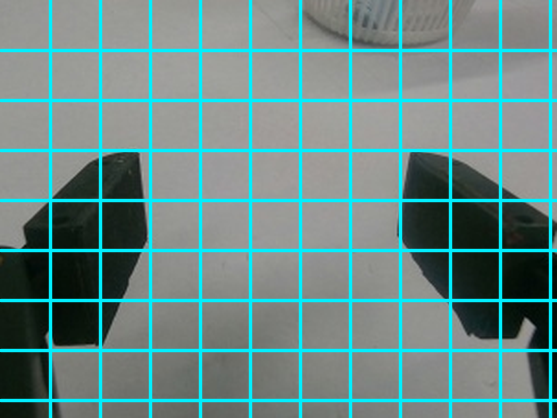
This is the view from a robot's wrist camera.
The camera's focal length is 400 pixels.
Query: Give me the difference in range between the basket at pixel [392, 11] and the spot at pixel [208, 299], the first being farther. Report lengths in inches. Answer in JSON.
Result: {"result_in": 4.9}
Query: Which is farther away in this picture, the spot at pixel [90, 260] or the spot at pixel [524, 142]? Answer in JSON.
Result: {"result": "spot at pixel [524, 142]"}
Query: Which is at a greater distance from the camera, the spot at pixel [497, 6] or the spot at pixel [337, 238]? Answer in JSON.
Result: {"result": "spot at pixel [497, 6]"}
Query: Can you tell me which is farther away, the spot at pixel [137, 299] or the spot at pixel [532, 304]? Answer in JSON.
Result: {"result": "spot at pixel [137, 299]"}
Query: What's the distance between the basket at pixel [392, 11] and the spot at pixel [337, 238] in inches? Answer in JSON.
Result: {"result_in": 7.1}
